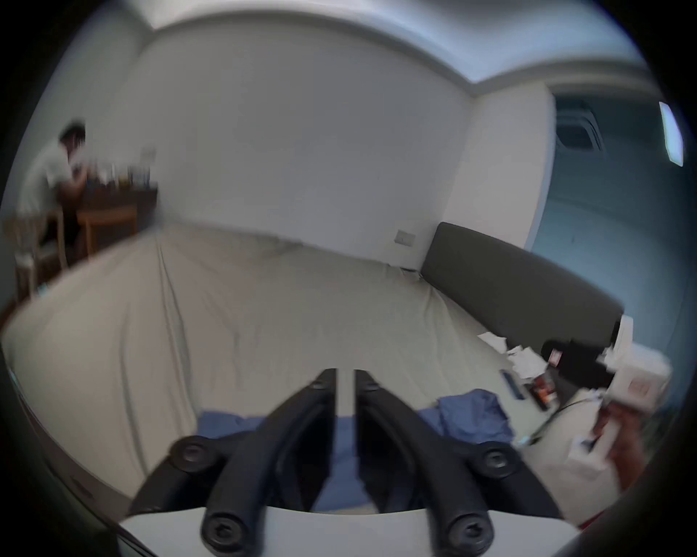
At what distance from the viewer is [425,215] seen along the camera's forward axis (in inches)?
61.98

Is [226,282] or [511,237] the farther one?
[511,237]

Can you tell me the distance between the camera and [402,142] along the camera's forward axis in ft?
4.297

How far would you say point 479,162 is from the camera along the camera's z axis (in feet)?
4.176

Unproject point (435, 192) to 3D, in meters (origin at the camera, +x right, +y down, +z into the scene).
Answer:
(0.717, -0.723, 1.516)

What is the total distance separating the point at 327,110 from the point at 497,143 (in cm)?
128.9

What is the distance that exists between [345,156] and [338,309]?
1102 mm

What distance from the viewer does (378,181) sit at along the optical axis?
4.578 ft

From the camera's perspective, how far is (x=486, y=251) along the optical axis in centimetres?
112.3

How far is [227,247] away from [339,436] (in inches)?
41.47

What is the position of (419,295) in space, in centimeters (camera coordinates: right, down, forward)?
(43.2, 9.6, 122.6)

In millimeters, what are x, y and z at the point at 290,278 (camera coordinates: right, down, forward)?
(-256, -5, 886)

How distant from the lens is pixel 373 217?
1.495 m

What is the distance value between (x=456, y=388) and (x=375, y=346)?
28.3cm

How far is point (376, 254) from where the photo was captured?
5.308ft

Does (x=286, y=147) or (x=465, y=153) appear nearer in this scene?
(x=286, y=147)

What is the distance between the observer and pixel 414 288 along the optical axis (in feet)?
4.380

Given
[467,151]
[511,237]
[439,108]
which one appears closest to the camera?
[511,237]

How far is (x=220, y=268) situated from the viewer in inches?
29.67

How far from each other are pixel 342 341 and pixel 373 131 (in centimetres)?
142.7

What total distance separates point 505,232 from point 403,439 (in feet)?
4.729

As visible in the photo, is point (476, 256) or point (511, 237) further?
point (476, 256)

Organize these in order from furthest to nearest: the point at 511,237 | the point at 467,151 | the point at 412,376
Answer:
the point at 467,151
the point at 511,237
the point at 412,376
